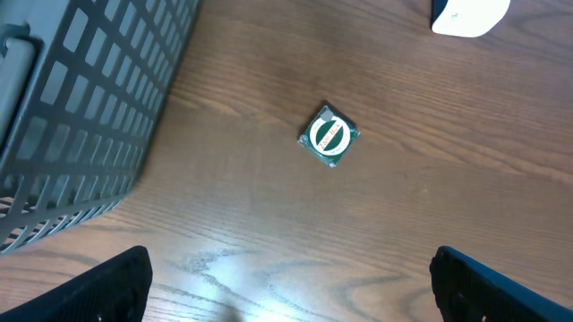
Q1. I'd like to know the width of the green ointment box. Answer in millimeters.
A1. ~64 mm

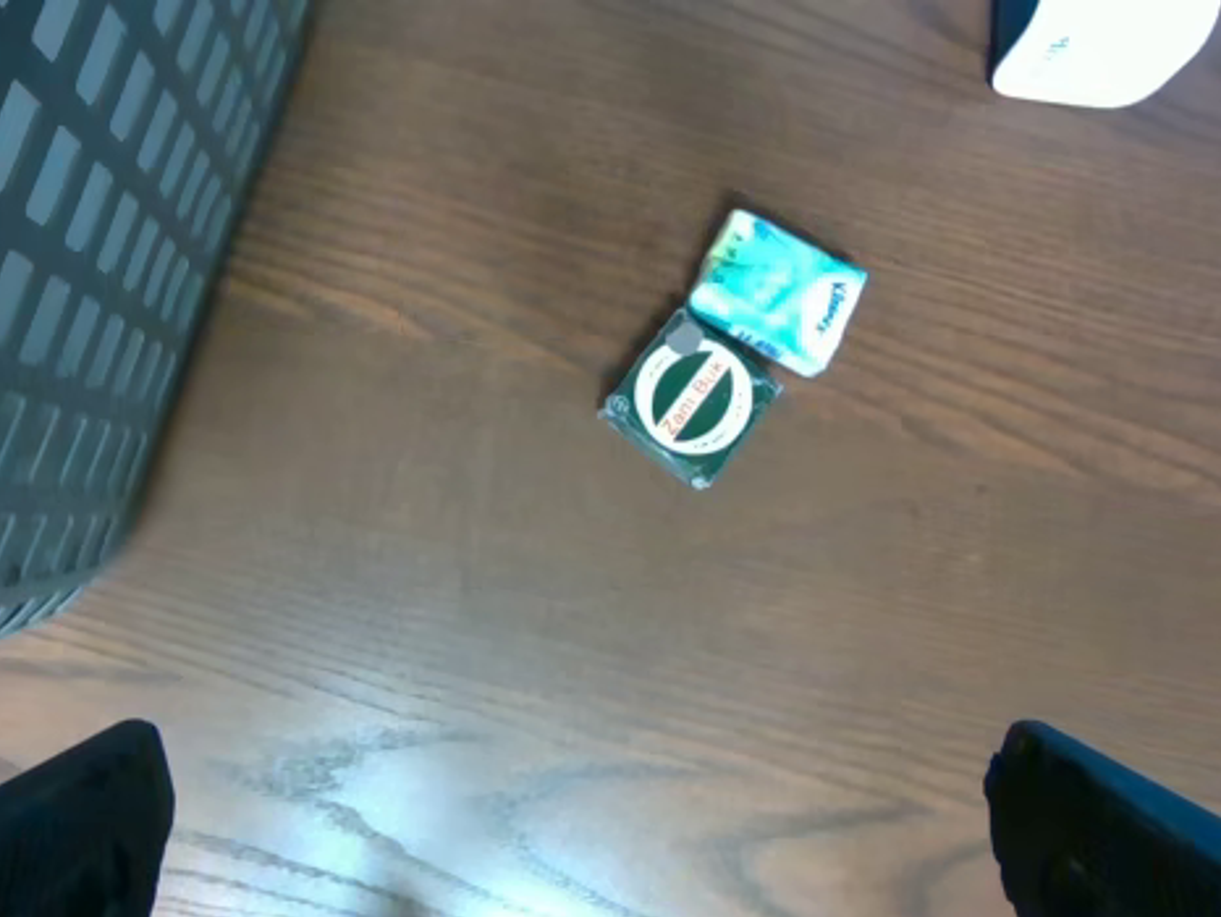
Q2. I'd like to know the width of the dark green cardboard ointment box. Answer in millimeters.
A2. ~63 mm

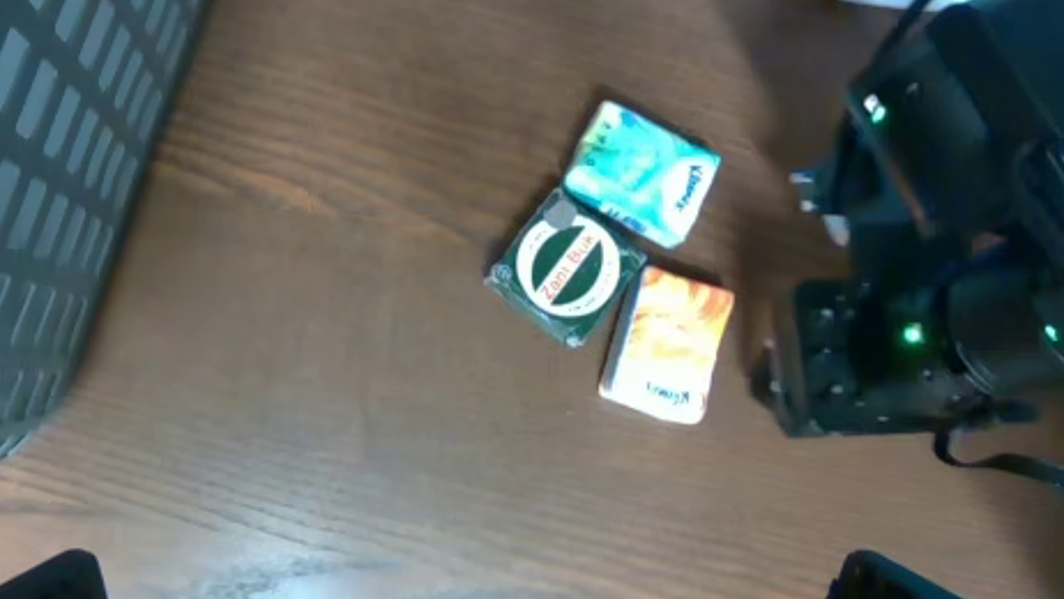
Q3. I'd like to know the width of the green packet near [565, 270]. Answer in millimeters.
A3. ~63 mm

